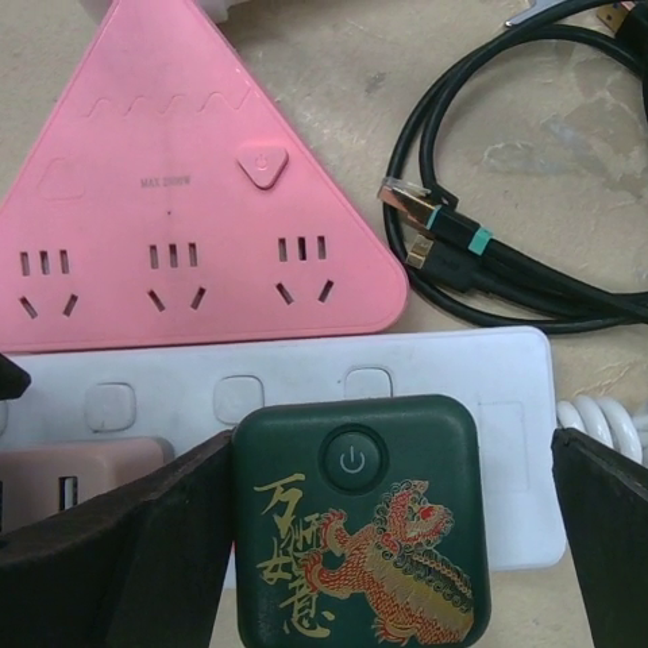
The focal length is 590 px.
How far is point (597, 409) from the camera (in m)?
0.20
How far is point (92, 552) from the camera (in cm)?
7.3
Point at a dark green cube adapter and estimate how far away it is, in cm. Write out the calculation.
Location: (359, 512)
Edge pixels: (237, 530), (484, 519)
Size in the image = sqrt((484 - 237)^2 + (530 - 519)^2) = 247 px
True size ≈ 5.4 cm
Distance = focal length * true size / size in the image = 590 * 5.4 / 247 = 12.9 cm
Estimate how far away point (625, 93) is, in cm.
23.4
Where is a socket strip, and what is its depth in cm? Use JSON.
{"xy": [176, 394], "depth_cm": 18.9}
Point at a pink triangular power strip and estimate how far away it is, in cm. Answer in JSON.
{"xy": [180, 235], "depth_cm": 18.8}
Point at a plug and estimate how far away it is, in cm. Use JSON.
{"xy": [16, 486], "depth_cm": 14.1}
